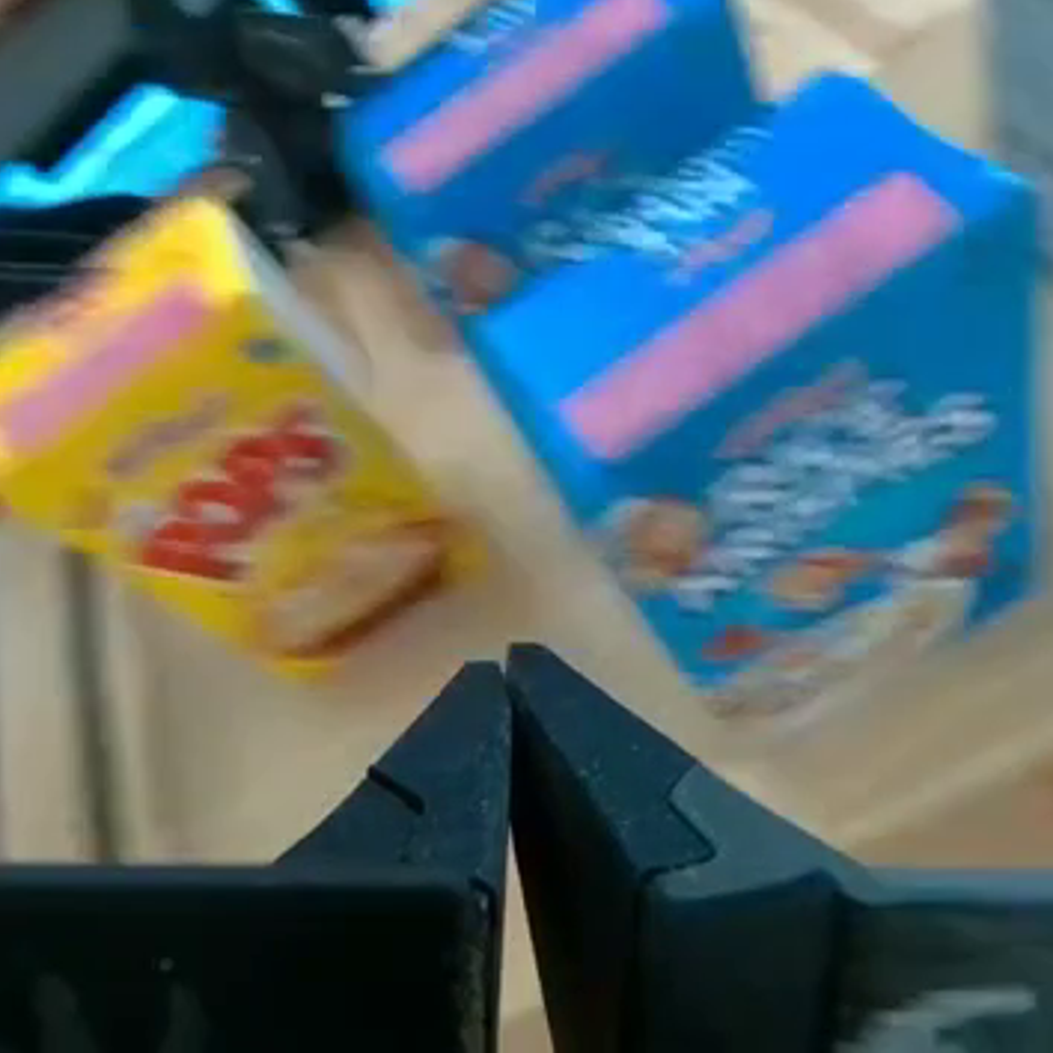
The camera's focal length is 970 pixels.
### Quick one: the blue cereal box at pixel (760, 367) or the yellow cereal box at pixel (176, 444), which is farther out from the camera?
yellow cereal box

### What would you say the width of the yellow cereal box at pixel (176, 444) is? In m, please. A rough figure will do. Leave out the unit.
0.07

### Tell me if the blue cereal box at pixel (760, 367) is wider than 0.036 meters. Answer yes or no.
yes

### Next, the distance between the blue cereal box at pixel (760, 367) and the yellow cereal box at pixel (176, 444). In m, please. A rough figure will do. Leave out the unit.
0.13

